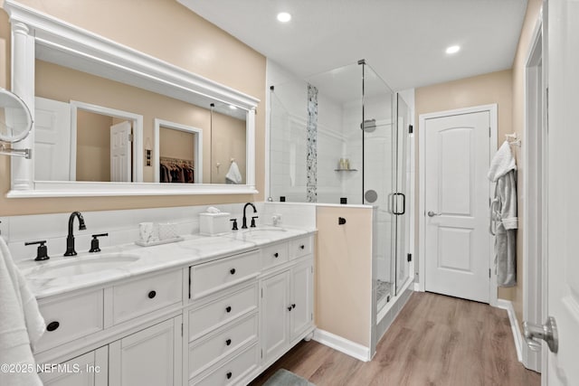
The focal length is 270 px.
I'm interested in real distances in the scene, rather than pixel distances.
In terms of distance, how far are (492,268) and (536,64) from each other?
2.13m

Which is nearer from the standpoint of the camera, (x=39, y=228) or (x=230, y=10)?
(x=39, y=228)

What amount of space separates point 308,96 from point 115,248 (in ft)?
8.05

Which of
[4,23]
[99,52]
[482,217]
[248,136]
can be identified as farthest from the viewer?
[482,217]

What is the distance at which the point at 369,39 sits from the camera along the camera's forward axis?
2441mm

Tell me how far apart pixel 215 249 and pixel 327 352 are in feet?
4.29

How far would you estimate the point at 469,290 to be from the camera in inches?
125

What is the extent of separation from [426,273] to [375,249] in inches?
71.3

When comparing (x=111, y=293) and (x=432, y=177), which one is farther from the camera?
(x=432, y=177)

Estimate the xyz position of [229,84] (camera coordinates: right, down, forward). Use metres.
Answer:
(-0.52, -0.94, 2.37)

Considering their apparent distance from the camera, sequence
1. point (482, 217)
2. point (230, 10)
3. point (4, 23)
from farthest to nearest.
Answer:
point (482, 217), point (230, 10), point (4, 23)

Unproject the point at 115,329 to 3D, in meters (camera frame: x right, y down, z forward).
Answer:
(-0.69, 0.54, 1.09)

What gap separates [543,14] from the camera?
104cm

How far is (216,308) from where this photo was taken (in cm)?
148

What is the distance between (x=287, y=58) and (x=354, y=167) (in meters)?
1.31

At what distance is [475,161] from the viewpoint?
124 inches

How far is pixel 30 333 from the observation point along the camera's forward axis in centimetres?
84

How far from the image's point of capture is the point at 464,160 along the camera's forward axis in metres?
3.21

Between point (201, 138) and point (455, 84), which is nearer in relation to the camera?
point (201, 138)

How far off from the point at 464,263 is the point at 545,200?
2690 mm

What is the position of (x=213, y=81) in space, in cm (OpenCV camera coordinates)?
(-61, -90, 221)

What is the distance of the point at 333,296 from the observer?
2.25 metres

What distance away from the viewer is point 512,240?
239 cm
